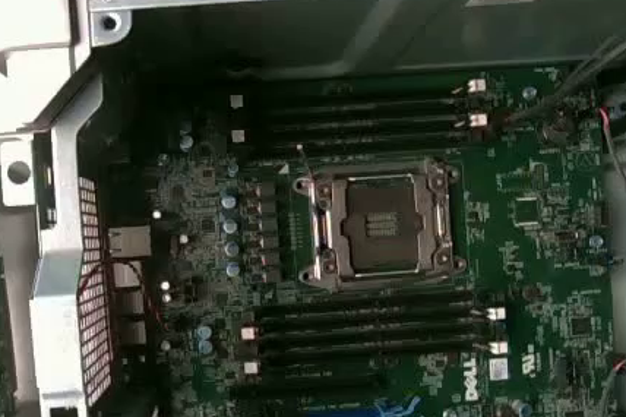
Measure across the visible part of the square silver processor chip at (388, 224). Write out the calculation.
Physical size: about 8.4 cm
Endpoints: (312, 231), (449, 219)
Apparent size = sqrt((449 - 312)^2 + (231 - 219)^2) = 138 px
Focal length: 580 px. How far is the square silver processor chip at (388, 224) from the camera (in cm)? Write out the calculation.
Distance from the camera = focal length * physical size / apparent size = 580 * 8.4 / 138 = 35.3 cm
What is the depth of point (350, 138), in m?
0.352
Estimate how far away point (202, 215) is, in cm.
35.2
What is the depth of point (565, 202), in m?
0.355
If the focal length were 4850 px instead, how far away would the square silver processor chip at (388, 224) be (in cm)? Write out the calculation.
Distance from the camera = focal length * physical size / apparent size = 4850 * 8.4 / 138 = 295.2 cm
